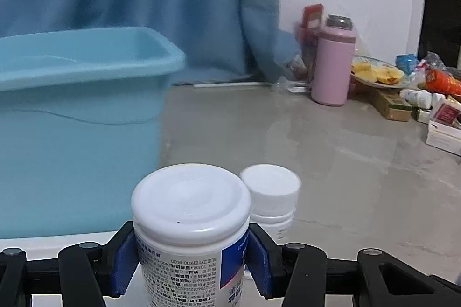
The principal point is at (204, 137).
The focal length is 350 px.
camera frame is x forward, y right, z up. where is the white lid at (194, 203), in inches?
4.9, -0.1, -0.8
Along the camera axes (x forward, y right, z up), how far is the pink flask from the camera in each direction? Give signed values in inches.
25.3, 10.8, 8.2
